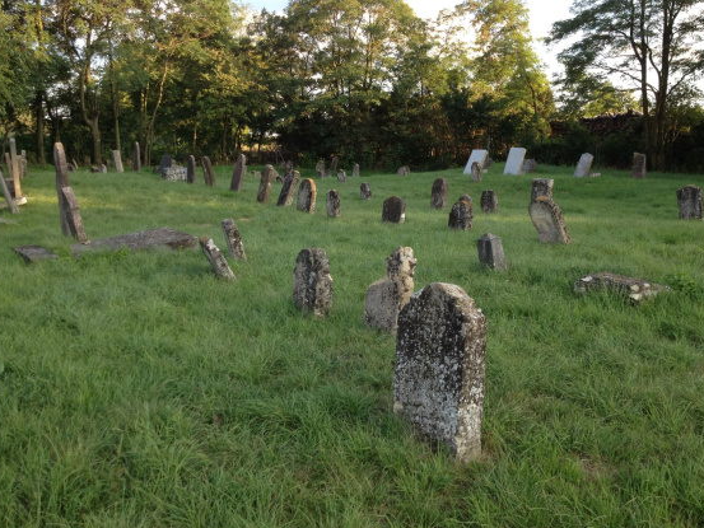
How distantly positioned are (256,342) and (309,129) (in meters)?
36.2

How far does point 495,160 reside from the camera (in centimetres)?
3327

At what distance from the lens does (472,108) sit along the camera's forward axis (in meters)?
32.6

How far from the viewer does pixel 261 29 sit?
4029 centimetres

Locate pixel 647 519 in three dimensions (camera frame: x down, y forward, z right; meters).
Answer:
(1.17, 2.13, 1.35)

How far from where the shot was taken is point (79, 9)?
92.8ft

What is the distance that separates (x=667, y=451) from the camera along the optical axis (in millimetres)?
2630

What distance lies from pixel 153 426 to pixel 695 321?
187 inches

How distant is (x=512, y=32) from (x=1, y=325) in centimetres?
3977

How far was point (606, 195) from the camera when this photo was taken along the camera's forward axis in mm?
16760

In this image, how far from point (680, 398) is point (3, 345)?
17.0 ft

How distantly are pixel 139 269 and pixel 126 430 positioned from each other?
14.8 ft

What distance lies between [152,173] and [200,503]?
947 inches

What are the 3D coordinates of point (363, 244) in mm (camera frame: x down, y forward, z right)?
(-357, 8510, 209)

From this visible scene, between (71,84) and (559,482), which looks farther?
(71,84)

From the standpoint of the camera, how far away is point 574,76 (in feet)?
82.1

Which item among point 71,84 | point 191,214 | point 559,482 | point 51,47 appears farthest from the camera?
point 71,84

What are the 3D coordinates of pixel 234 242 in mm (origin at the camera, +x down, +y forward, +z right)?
(-345, 7271, -1839)

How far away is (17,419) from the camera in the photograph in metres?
2.78

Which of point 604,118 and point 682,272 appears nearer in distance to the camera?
point 682,272

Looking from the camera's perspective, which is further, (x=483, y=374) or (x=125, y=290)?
(x=125, y=290)

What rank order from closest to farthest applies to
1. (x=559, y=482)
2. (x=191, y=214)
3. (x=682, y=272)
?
(x=559, y=482)
(x=682, y=272)
(x=191, y=214)

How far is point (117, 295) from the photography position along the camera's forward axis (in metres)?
5.42
